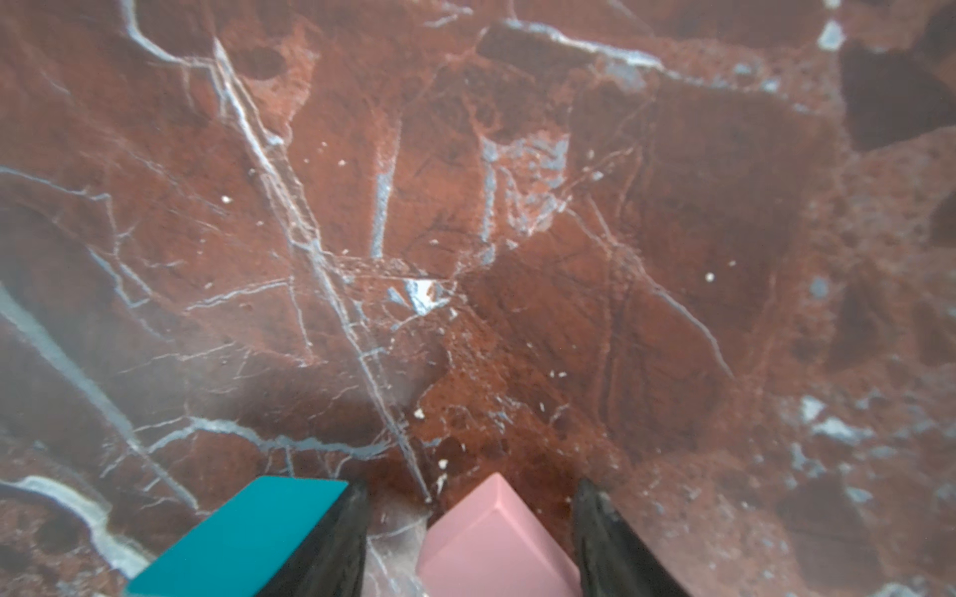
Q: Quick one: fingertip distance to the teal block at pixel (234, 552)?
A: ~55 millimeters
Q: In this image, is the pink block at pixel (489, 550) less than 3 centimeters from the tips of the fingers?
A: yes
